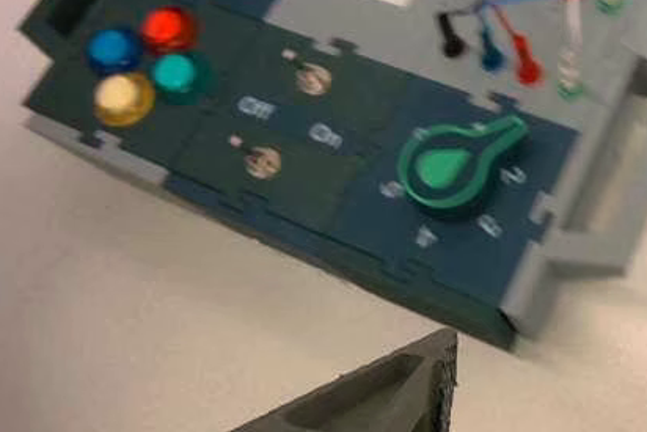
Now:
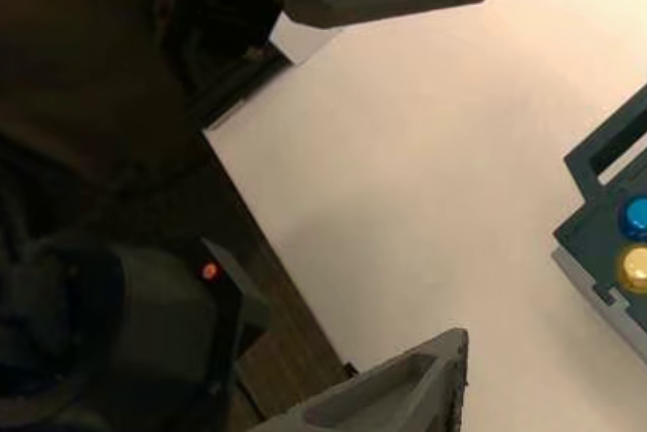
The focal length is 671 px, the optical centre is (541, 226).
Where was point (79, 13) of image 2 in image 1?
out of view
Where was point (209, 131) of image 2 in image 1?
out of view
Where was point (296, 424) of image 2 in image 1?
on the gripper
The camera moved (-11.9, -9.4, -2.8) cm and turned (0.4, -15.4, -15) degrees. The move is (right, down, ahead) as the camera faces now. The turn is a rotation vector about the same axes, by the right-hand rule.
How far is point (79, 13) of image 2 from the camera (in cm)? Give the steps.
Same point in image 1: out of view, so can't triangulate
Depth by eye ≈ 130.6 cm
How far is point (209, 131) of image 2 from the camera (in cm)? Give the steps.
Same point in image 1: out of view, so can't triangulate
Depth by eye ≈ 69.0 cm
